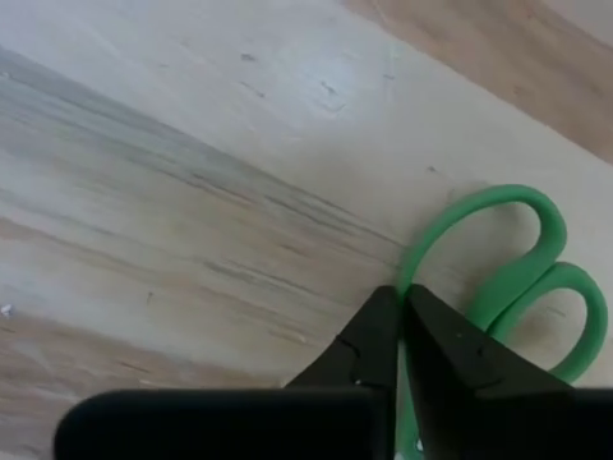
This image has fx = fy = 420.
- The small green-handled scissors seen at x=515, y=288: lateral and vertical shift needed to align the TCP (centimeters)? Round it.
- Right 3 cm, up 1 cm.
